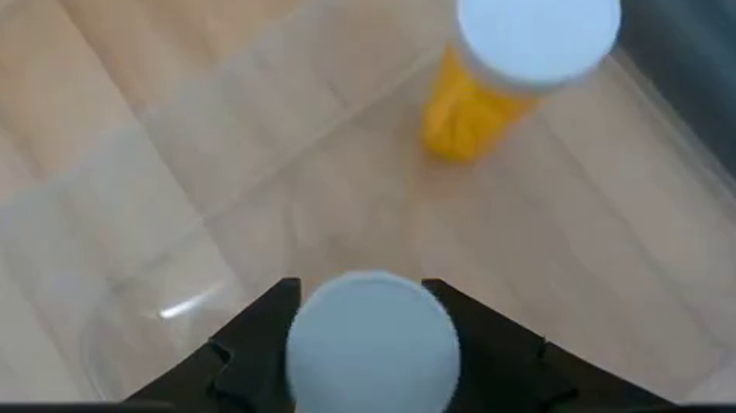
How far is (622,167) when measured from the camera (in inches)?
5.87

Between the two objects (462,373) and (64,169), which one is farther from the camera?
(64,169)

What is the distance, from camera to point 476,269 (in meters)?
0.145

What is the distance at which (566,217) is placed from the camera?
0.485 feet

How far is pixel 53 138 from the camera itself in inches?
5.62

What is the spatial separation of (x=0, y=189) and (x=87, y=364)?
0.059m

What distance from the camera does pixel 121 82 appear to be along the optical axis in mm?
146

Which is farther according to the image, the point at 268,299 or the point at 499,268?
the point at 499,268

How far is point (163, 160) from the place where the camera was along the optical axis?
0.143m

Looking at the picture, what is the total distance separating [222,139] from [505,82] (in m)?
0.090

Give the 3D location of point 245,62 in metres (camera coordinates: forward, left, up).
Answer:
(0.148, 0.037, 0.043)

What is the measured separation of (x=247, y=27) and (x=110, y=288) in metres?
0.088

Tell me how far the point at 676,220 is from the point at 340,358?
0.376ft

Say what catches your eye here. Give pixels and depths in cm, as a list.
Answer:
- medicine bottle (372, 359): 8.1 cm

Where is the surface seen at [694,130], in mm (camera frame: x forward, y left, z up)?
(148, -91, 21)

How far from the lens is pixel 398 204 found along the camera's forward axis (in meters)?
0.145

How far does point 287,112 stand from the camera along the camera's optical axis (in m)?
0.147
